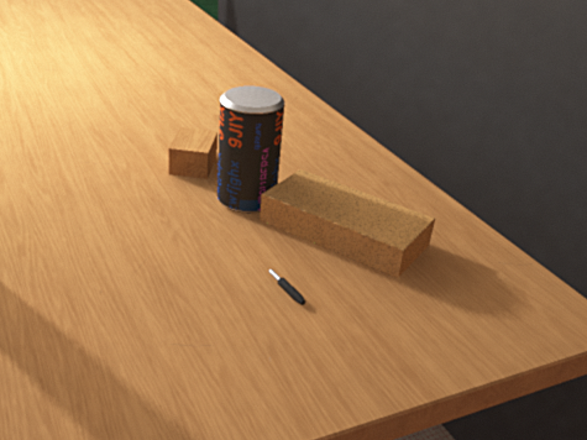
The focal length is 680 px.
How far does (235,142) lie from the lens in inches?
27.16

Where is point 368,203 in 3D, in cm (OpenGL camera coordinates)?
(7.7, 1.7, -70.9)

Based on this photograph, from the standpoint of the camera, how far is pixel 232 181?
713 mm

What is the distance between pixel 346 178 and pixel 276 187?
131 mm

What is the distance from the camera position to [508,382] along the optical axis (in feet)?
1.831

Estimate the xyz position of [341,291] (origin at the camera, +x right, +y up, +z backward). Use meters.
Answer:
(0.044, -0.065, -0.633)

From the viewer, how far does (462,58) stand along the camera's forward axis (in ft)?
3.762

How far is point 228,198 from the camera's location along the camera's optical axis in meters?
0.727

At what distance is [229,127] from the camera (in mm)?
686

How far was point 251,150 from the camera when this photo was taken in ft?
2.267

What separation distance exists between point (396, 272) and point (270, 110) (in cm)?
19.9

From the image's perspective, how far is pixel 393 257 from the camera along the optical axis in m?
0.649

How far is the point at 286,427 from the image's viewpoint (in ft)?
1.604

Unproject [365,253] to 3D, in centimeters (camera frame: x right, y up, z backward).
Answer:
(6.8, -3.3, -66.6)
